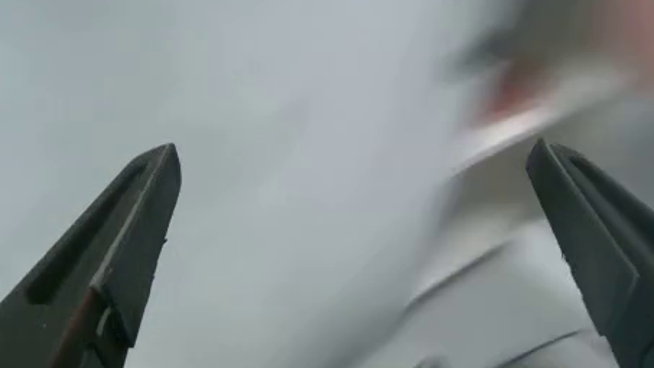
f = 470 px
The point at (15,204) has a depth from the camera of 220 mm.
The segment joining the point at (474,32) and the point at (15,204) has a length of 356 mm.
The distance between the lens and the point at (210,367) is 463 mm.
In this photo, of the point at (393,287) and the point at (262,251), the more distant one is the point at (393,287).
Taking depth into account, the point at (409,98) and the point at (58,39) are 274 mm apart.
